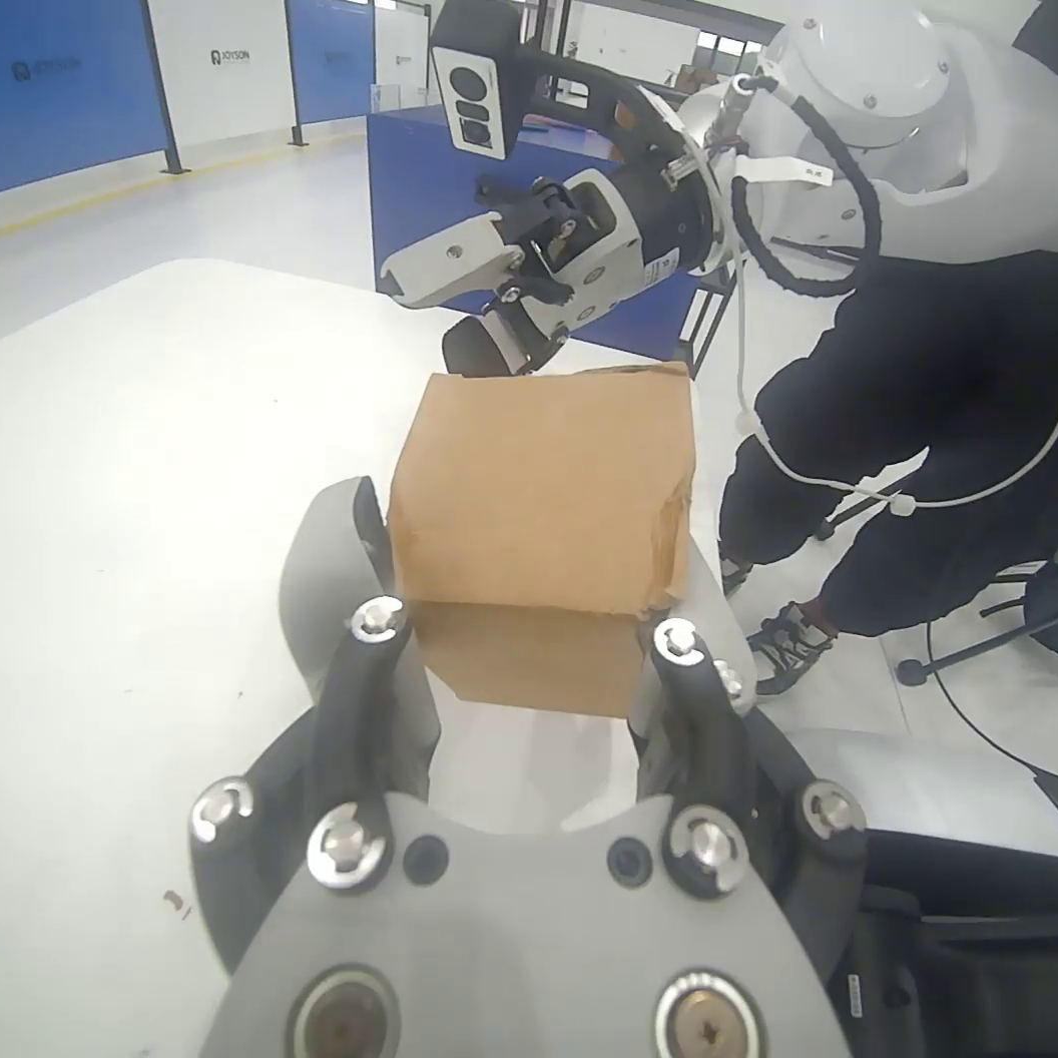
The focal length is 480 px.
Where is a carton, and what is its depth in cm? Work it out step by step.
Position in the image: (542, 499)
Endpoints: (391, 542), (692, 542)
Span in the image = 692 - 391 = 301 px
Actual span ≈ 6.4 cm
Distance = focal length · actual span / span in the image = 480 · 6.4 / 301 = 10.2 cm
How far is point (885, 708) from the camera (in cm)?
107.2
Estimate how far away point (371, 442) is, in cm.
34.5
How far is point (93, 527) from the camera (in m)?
0.258
